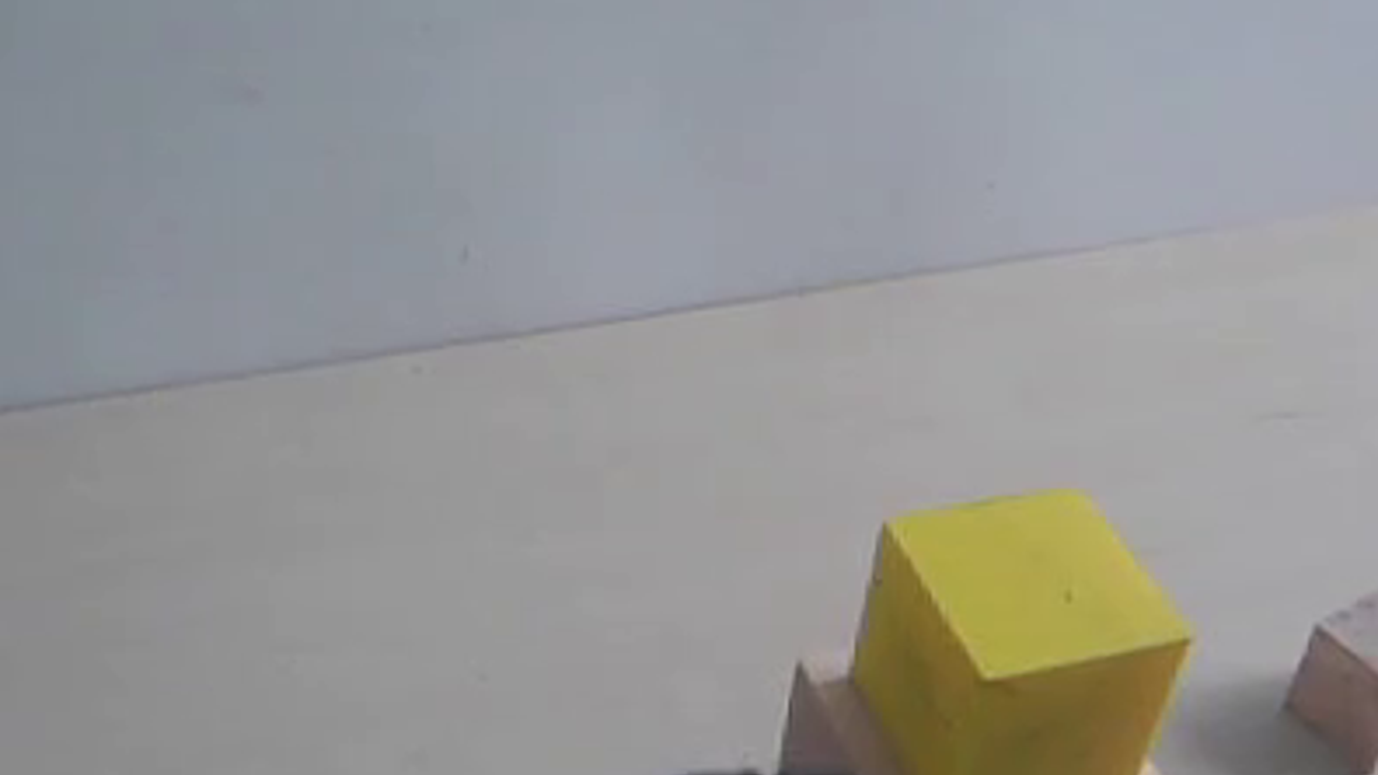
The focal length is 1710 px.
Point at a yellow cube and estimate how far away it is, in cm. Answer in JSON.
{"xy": [1023, 647], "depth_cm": 41.9}
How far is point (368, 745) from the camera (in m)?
0.551
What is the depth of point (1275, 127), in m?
0.829
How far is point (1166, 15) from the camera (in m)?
0.757
